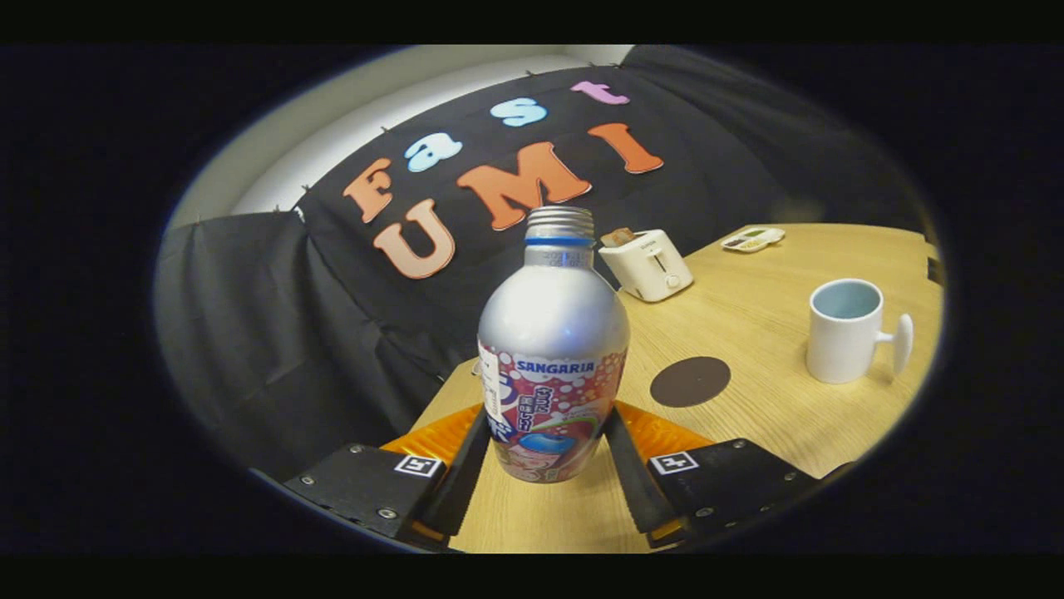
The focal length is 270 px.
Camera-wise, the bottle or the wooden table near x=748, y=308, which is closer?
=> The bottle.
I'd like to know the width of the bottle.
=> Approx. 5.9 cm.
